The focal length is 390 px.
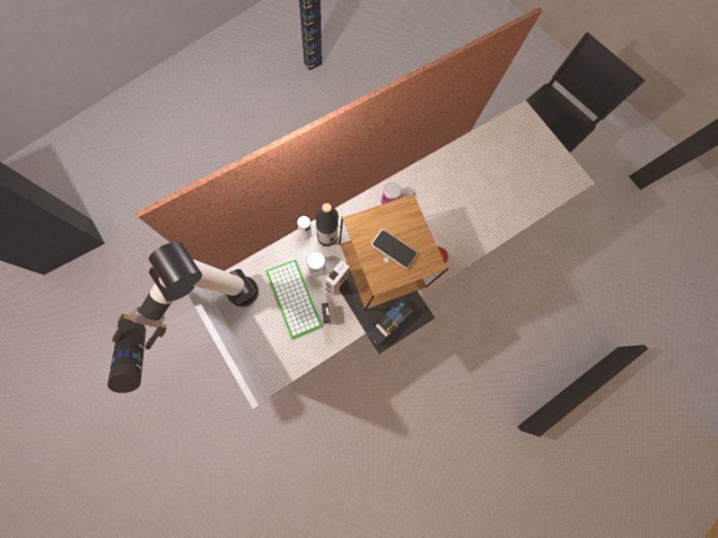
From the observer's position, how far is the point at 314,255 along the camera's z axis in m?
1.513

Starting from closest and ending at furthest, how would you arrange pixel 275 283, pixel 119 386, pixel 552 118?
pixel 119 386
pixel 275 283
pixel 552 118

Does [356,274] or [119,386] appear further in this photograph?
[356,274]

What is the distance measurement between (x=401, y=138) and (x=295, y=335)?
1.091 meters

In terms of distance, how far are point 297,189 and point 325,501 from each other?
69.58 inches

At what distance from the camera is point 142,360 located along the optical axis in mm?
1236

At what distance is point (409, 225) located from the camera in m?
1.369

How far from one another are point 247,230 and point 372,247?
745 mm

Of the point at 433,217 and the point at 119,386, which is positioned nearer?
the point at 119,386

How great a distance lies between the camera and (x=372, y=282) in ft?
4.285

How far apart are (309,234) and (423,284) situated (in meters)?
0.522

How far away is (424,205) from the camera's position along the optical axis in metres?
1.724

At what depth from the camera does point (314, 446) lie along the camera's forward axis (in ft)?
7.508

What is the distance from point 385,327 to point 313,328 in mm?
286

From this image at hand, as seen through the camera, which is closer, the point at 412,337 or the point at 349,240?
the point at 349,240

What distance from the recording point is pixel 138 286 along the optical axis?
2447 millimetres

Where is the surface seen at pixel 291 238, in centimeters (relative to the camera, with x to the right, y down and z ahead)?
(-28.8, -13.2, 163.9)

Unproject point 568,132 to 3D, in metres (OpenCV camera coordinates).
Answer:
(1.327, -0.867, 2.441)

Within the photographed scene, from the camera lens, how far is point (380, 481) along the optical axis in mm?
2267

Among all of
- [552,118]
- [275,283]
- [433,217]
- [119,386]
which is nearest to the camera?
[119,386]

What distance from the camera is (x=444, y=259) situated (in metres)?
1.593

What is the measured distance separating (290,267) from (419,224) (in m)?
0.566

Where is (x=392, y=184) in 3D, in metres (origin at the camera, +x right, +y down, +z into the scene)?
(0.141, -0.356, 1.617)
